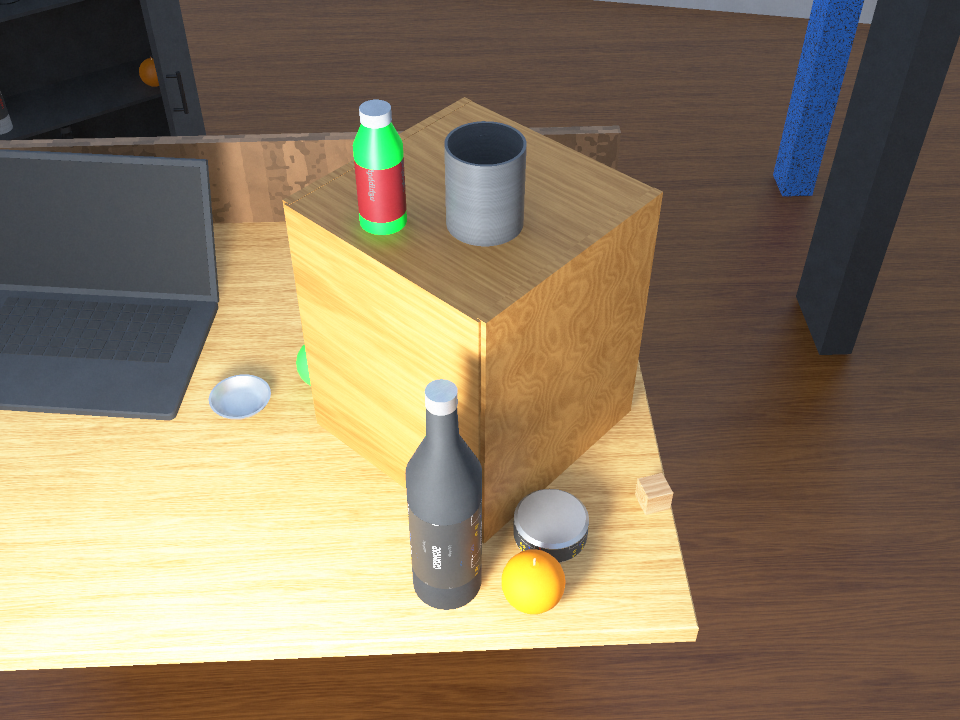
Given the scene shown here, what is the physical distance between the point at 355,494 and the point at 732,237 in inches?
78.07

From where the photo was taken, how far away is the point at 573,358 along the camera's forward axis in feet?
3.81

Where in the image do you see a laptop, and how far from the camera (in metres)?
(103,282), 1.499 metres

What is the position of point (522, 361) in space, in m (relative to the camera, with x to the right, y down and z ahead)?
(0.043, 0.002, 1.073)

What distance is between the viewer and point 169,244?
146.7cm

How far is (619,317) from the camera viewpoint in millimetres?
1202

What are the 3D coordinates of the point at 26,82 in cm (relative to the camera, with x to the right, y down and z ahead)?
(-123.6, -75.6, 290.6)

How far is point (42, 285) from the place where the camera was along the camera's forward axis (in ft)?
4.95

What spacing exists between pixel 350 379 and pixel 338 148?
19.04 inches

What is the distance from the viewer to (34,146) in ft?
5.06

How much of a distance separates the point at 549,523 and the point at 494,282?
1.036ft

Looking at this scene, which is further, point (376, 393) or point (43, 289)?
point (43, 289)

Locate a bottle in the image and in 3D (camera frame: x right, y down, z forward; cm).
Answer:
[444, 506], at (-3.4, 14.1, 102.9)

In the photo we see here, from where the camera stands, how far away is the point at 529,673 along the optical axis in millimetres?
2017

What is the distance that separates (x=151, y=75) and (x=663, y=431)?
5.478ft

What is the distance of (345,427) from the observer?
1299 millimetres

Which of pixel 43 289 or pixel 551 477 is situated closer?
pixel 551 477

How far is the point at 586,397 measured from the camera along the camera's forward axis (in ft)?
4.07
